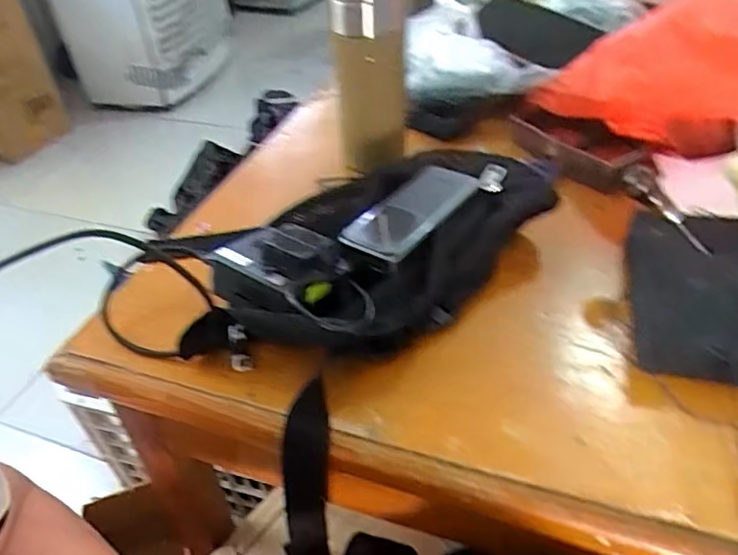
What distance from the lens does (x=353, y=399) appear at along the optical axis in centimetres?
38.1

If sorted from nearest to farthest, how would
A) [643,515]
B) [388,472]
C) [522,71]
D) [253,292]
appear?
[643,515]
[388,472]
[253,292]
[522,71]

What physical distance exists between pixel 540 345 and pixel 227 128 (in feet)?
5.58

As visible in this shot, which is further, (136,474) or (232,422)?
(136,474)

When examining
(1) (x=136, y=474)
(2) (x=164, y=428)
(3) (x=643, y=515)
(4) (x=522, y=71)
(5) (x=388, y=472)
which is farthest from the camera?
(1) (x=136, y=474)

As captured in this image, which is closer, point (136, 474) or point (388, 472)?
point (388, 472)

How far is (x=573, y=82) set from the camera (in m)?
0.61

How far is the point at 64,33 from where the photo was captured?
6.943 feet

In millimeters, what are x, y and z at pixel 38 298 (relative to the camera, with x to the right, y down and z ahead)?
(-922, 59, 1606)

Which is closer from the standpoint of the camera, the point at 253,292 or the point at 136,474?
the point at 253,292

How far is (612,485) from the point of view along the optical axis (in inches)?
12.98

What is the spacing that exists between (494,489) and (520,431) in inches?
1.55

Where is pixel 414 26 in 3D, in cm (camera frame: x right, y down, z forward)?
(5.4, -29.7, 70.2)

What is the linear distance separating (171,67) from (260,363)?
2111 mm

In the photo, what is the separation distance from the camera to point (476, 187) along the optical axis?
18.83 inches

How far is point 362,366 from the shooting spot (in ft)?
1.30

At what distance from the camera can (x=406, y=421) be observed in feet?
1.21

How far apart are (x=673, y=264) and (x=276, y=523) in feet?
1.51

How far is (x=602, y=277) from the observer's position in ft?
1.50

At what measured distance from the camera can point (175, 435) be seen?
48.7 cm

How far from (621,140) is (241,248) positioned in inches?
15.08

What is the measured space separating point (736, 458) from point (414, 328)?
0.20m

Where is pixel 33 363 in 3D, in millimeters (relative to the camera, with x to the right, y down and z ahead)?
(-971, 247, 1659)
